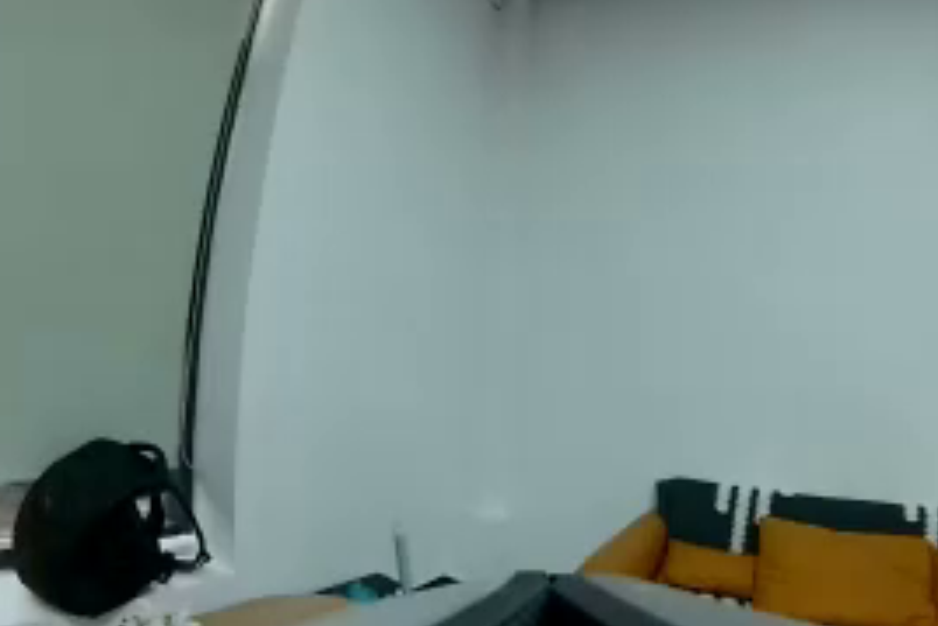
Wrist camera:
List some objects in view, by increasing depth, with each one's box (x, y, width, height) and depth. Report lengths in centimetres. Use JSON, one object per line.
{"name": "black backpack", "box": [14, 441, 196, 175], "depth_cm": 86.7}
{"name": "orange cushion", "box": [581, 511, 87, 70], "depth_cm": 142.1}
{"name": "orange cushion", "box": [658, 539, 98, 63], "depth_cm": 147.8}

